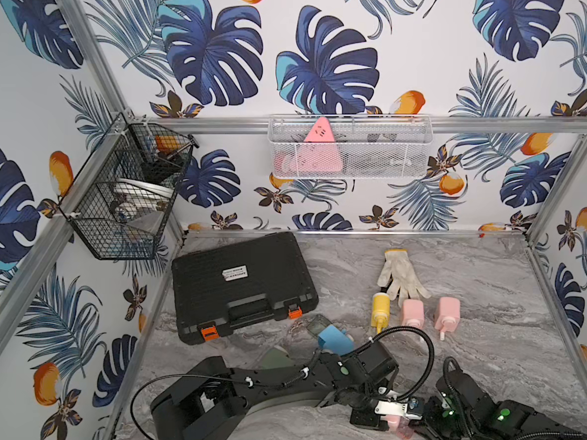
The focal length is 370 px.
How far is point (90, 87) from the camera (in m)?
0.844
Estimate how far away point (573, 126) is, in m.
0.956
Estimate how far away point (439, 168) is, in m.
1.084
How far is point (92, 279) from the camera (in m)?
0.789
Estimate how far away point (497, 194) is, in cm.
116.4
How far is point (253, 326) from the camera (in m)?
1.013
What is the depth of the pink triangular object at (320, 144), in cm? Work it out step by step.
Actual size: about 13.6 cm
Endpoints: (320, 116), (320, 173)
Apparent size = 173 - 116 = 57 px
Distance = focal length * actual size / apparent size = 370 * 13.6 / 57 = 88.3 cm
